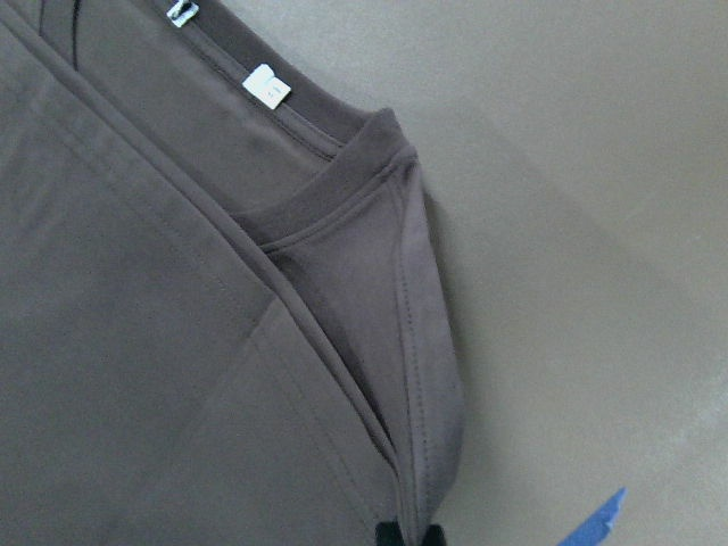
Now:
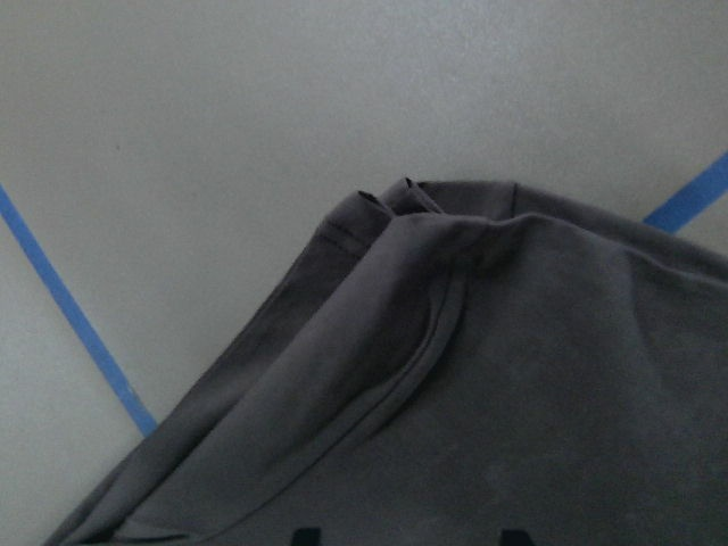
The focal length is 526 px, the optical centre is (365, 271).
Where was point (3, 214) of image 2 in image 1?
out of view
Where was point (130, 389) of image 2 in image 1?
out of view
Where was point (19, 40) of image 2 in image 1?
out of view
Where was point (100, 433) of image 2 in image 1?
out of view
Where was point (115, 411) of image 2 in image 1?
out of view
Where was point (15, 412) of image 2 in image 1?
out of view
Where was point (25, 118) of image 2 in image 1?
out of view
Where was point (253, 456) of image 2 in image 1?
out of view
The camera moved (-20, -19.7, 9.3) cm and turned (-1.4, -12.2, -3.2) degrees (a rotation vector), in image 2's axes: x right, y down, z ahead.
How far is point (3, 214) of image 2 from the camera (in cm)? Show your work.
In image 1: out of view, so can't triangulate
Estimated depth ≈ 28.4 cm
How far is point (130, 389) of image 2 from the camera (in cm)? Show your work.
In image 1: out of view, so can't triangulate
Estimated depth ≈ 25.3 cm
